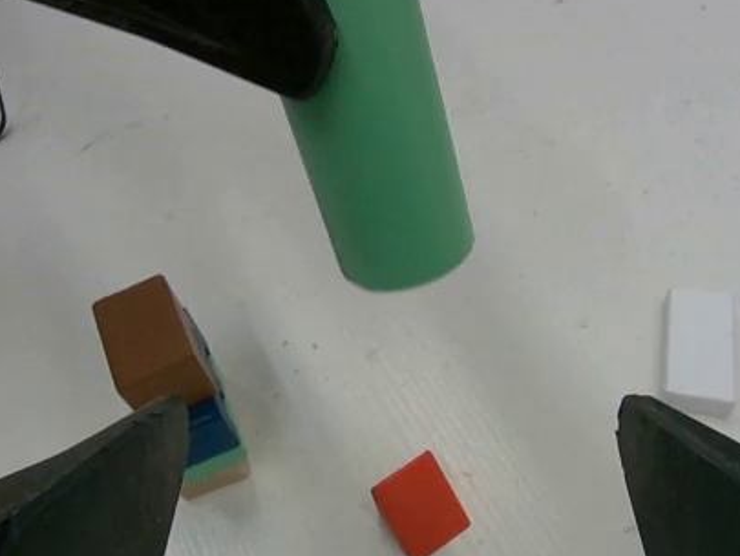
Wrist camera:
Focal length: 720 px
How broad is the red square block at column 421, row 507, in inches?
1.1 in
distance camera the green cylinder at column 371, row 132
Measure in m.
0.132 m
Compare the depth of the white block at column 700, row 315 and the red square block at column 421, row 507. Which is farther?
The white block
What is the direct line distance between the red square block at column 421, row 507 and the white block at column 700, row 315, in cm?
16.3 cm
